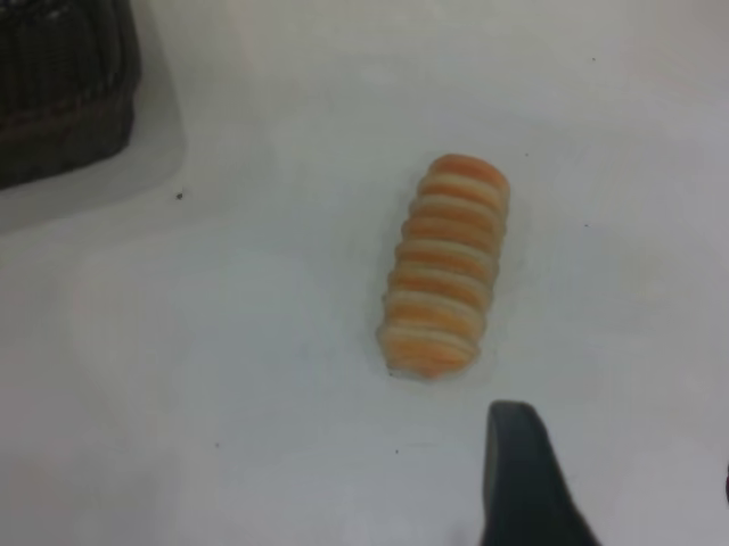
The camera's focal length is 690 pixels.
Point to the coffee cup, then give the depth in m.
I don't see the coffee cup anywhere in the frame.
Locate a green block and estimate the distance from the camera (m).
This image doesn't seem to have a green block in it.
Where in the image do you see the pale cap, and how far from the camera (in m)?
I can't see the pale cap here.
Find which of the surface at (x=253, y=83) and the surface at (x=424, y=373) lies farther from the camera. Answer in a sentence.
For the surface at (x=253, y=83) versus the surface at (x=424, y=373), the deeper object is the surface at (x=253, y=83).
Camera distance of the surface at (x=18, y=61)? Answer in a sentence.
Relative to the camera, the surface at (x=18, y=61) sits at a depth of 0.452 metres.
How far does the black basket lie from the point of view of this shot? Answer in a sentence.
The black basket has a depth from the camera of 0.455 metres.
